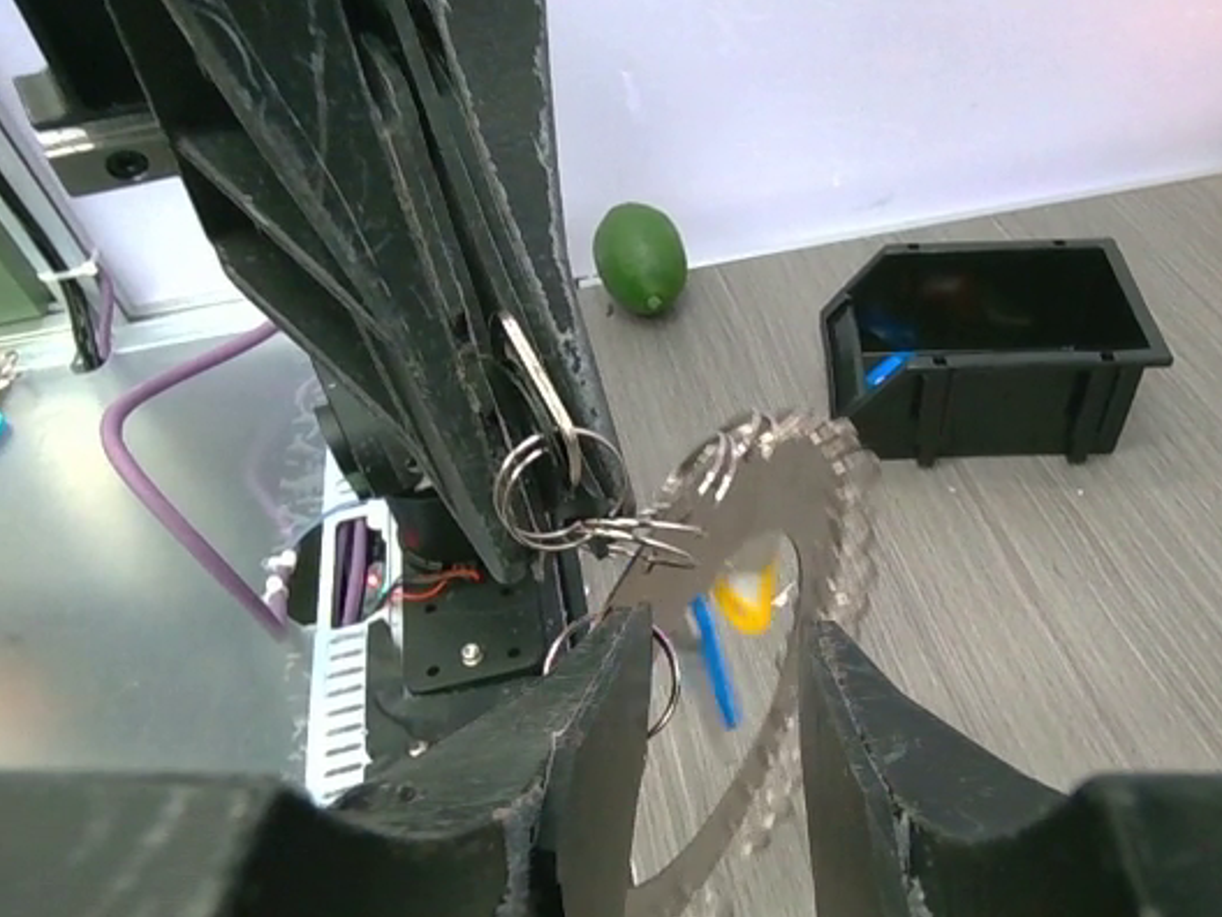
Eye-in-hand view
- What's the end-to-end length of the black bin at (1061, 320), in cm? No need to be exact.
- Maybe 19cm.
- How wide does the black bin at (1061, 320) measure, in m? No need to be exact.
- roughly 0.13m
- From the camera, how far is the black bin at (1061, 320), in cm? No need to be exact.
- About 58cm.
